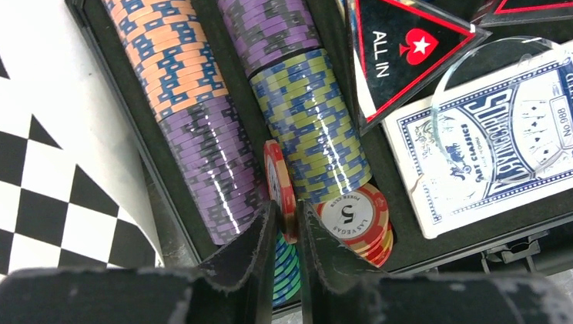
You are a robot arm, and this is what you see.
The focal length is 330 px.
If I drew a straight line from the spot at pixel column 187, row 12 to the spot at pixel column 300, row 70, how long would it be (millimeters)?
Roughly 61 mm.

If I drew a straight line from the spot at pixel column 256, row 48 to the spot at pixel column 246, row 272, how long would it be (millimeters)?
Roughly 104 mm.

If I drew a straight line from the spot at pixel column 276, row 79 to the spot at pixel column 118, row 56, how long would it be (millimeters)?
Roughly 85 mm.

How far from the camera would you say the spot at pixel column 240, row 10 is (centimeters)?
Roughly 14 cm.

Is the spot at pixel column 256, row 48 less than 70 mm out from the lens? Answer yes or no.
No.

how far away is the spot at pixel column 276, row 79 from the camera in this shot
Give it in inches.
Roughly 6 in.

